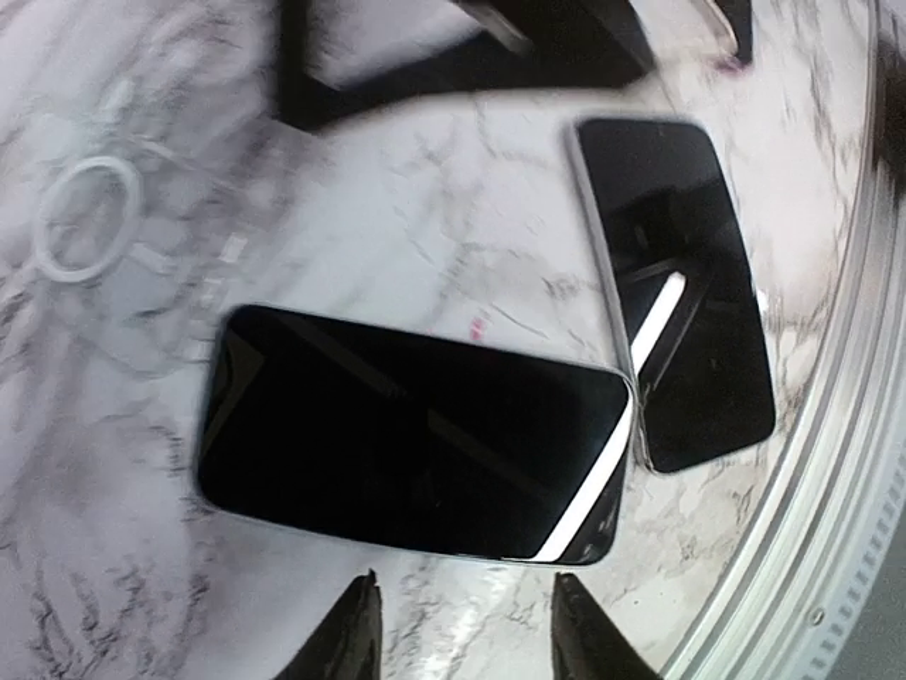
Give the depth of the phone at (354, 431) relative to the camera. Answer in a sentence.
Its depth is about 148 millimetres.
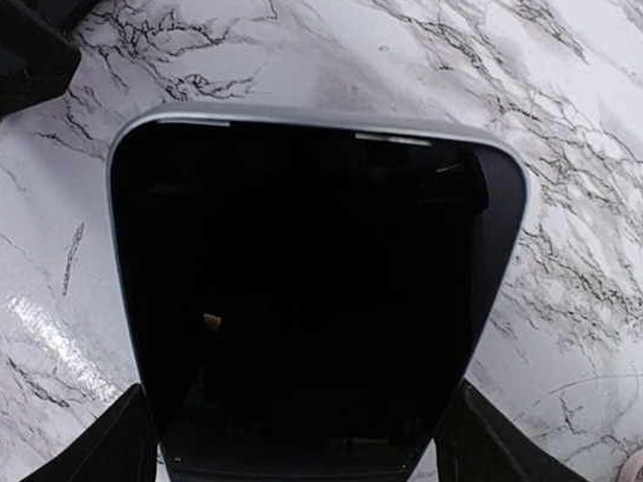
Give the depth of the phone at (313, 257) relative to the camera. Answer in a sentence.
Its depth is about 78 millimetres.
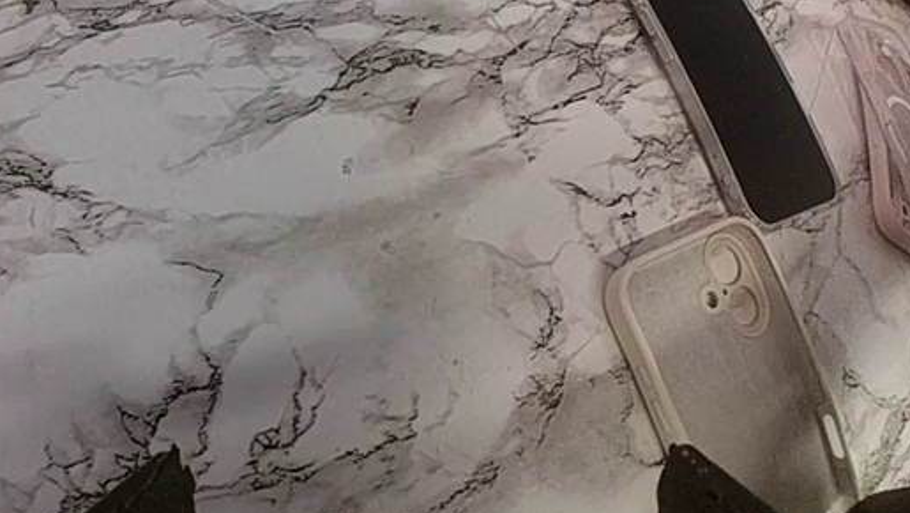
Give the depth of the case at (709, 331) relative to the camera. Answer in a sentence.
Its depth is about 191 millimetres.
